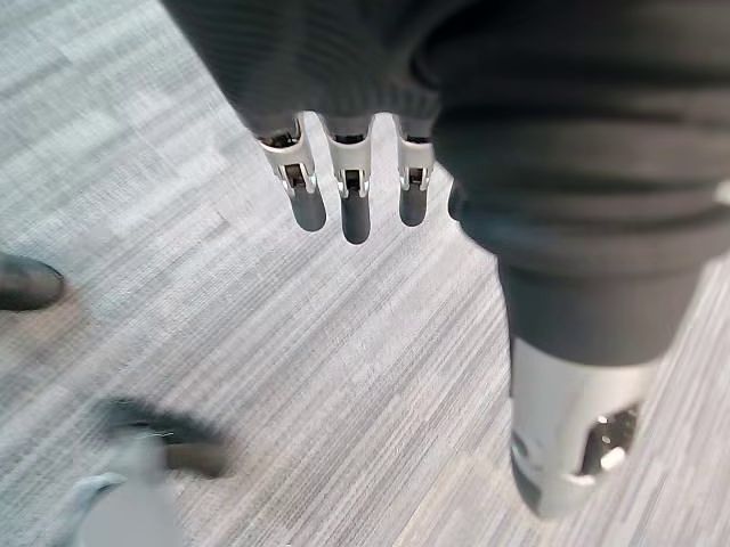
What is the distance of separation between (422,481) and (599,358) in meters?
0.711

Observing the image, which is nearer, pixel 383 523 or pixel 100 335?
pixel 100 335

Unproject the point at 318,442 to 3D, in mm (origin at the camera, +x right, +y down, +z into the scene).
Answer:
(-91, 265, 574)

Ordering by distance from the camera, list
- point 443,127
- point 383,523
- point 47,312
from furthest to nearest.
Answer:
point 383,523
point 47,312
point 443,127

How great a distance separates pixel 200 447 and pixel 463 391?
0.491m

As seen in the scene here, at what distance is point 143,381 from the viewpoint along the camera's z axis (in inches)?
18.79

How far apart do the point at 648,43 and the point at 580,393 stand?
5.7 cm

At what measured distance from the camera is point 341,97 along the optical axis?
0.244ft

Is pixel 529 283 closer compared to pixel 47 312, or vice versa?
pixel 529 283

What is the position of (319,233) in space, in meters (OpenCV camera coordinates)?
(-0.092, -0.087, 0.590)

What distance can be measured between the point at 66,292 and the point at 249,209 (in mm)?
261

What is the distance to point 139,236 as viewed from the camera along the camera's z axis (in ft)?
1.616

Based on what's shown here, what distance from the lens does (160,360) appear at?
19.20 inches

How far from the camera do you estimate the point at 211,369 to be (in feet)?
1.681

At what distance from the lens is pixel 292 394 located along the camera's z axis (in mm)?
558

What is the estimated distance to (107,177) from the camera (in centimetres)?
48.3

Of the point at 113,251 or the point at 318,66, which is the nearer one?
the point at 318,66

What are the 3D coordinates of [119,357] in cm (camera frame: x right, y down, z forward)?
(-34.6, 10.0, 47.0)

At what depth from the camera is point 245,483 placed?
1.715 feet

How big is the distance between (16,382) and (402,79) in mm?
597

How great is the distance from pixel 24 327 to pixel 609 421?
609mm

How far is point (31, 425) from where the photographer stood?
0.425 metres

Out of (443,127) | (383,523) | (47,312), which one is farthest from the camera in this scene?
(383,523)
